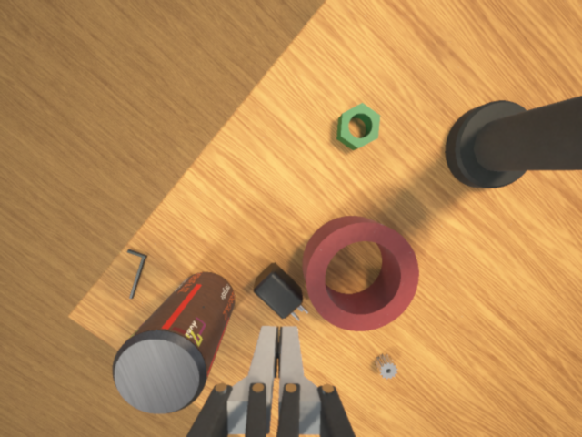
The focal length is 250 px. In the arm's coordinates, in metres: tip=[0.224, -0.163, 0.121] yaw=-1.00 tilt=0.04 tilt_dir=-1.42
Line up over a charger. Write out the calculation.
Charger: pixel (279, 291)
Where the gripper would land: (280, 262)
Error right in the picture ≈ 0.000 m
Error up in the picture ≈ -0.019 m
Picture right, in the arm's axes = (cos(yaw), sin(yaw)) = (cos(-1.00), sin(-1.00)) = (0.540, -0.841)
Picture up, in the arm's axes = (-sin(yaw), cos(yaw)) = (0.841, 0.540)
Move = error right × picture right + error up × picture up = 0.000 × (0.540, -0.841) + (-0.019) × (0.841, 0.540) = (-0.016, -0.010) m
Target = tip + move = (0.224, -0.163) + (-0.016, -0.010) = (0.208, -0.173) m
Length of the move = √((-0.016)² + (-0.010)²) = 0.019 m
Lined up to begin with (within 0.02 m)? 0.019 < 0.02, so yes
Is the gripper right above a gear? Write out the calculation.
Gear: pixel (386, 366)
Where the gripper would land: (280, 262)
Error right in the picture ≈ 0.125 m
Error up in the picture ≈ -0.123 m
Picture right, in the arm's axes = (cos(yaw), sin(yaw)) = (cos(-1.00), sin(-1.00)) = (0.540, -0.841)
Picture up, in the arm's axes = (-sin(yaw), cos(yaw)) = (0.841, 0.540)
Move = error right × picture right + error up × picture up = 0.125 × (0.540, -0.841) + (-0.123) × (0.841, 0.540) = (-0.036, -0.172) m
Target = tip + move = (0.224, -0.163) + (-0.036, -0.172) = (0.188, -0.335) m
Length of the move = √((-0.036)² + (-0.172)²) = 0.176 m
Lined up (within 0.02 m)? 0.176 ≥ 0.02, so no
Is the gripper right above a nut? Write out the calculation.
Nut: pixel (368, 122)
Where the gripper would land: (280, 262)
Error right in the picture ≈ 0.092 m
Error up in the picture ≈ 0.154 m
Picture right, in the arm's axes = (cos(yaw), sin(yaw)) = (cos(-1.00), sin(-1.00)) = (0.540, -0.841)
Picture up, in the arm's axes = (-sin(yaw), cos(yaw)) = (0.841, 0.540)
Move = error right × picture right + error up × picture up = 0.092 × (0.540, -0.841) + 0.154 × (0.841, 0.540) = (0.179, 0.006) m
Target = tip + move = (0.224, -0.163) + (0.179, 0.006) = (0.403, -0.157) m
Length of the move = √(0.179² + 0.006²) = 0.179 m
Lined up (within 0.02 m)? 0.179 ≥ 0.02, so no
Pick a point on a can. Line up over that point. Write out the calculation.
Can: pixel (175, 346)
Where the gripper would land: (280, 262)
Error right in the picture ≈ -0.071 m
Error up in the picture ≈ -0.020 m
Picture right, in the arm's axes = (cos(yaw), sin(yaw)) = (cos(-1.00), sin(-1.00)) = (0.540, -0.841)
Picture up, in the arm's axes = (-sin(yaw), cos(yaw)) = (0.841, 0.540)
Move = error right × picture right + error up × picture up = -0.071 × (0.540, -0.841) + (-0.020) × (0.841, 0.540) = (-0.055, 0.049) m
Target = tip + move = (0.224, -0.163) + (-0.055, 0.049) = (0.169, -0.114) m
Length of the move = √((-0.055)² + 0.049²) = 0.074 m
Lined up to begin with (within 0.02 m)? 0.074 ≥ 0.02, so no
